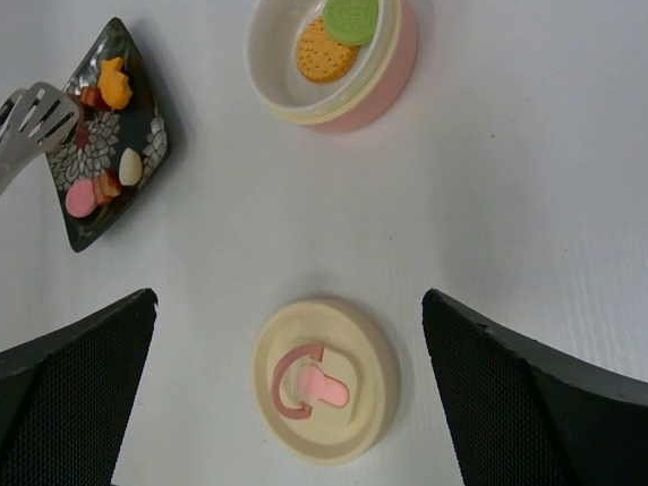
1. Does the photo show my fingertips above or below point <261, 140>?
below
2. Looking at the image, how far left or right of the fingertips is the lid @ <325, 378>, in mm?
24 right
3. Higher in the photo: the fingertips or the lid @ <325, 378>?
the fingertips
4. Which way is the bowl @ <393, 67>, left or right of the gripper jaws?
right
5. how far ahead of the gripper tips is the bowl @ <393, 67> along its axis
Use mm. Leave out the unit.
178
